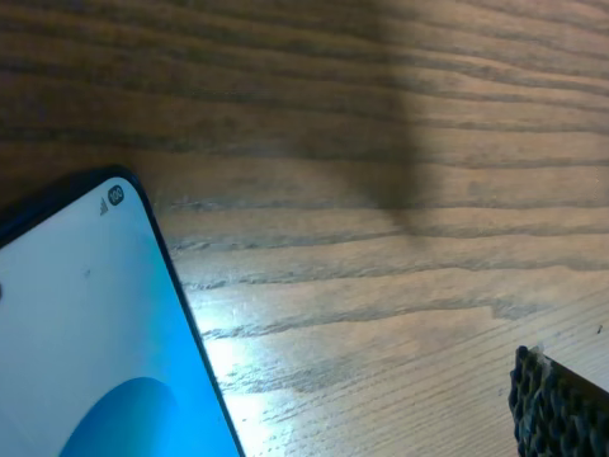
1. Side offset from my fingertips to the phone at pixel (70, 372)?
4.8 centimetres left
